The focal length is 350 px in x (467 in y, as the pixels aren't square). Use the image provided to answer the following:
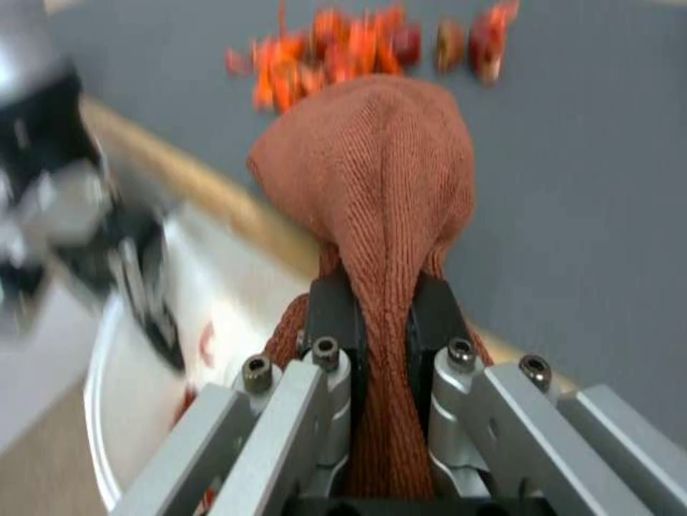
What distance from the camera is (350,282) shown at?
0.115 meters

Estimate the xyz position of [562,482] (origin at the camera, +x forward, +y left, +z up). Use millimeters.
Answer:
(59, -37, -28)

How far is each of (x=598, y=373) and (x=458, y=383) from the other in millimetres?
108

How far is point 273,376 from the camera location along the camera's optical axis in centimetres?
9.0

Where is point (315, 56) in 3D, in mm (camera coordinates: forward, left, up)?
(292, 25, 129)

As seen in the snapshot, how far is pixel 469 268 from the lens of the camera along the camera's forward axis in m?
0.183

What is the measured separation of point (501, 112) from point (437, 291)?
19.4cm

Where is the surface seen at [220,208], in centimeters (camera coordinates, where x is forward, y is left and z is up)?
(22.9, 8.2, 2.6)

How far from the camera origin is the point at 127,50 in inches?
13.54

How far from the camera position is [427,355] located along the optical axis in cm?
9.3

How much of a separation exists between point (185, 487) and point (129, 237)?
23.8 cm

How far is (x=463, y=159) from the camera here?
14.2 cm

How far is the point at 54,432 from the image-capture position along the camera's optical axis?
0.899 m

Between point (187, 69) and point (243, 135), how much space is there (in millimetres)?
110

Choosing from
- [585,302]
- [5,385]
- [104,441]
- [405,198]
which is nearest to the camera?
[405,198]

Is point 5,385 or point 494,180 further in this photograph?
point 5,385

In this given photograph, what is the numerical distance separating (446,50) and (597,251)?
6.69 inches

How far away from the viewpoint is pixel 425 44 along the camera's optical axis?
1.063ft

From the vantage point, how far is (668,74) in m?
0.280

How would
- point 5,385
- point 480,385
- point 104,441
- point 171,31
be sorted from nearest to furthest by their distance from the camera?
1. point 480,385
2. point 104,441
3. point 171,31
4. point 5,385

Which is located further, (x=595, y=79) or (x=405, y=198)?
(x=595, y=79)

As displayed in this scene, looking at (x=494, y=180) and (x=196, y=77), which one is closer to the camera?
(x=494, y=180)

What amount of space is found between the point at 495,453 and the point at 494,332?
9.5cm
